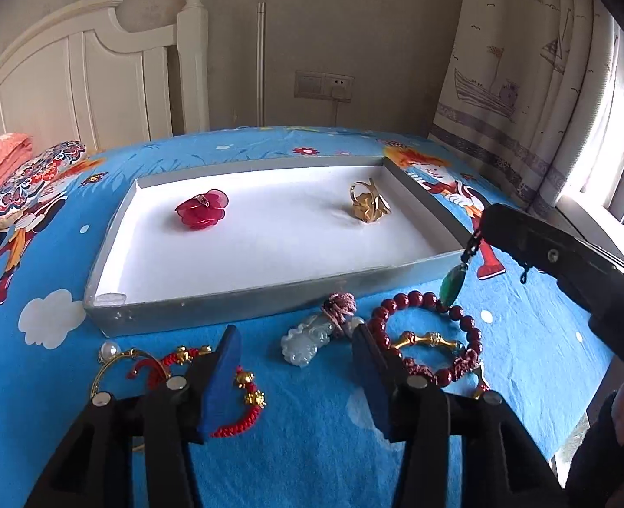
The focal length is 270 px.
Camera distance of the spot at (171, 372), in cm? It's roughly 12.8 centimeters from the lens.
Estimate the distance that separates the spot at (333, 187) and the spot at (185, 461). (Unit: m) Approximately 0.279 meters.
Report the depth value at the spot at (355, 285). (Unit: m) About 0.168 meters.
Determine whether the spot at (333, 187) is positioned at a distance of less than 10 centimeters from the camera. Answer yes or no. No.
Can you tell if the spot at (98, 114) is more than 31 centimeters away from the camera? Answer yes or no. Yes.
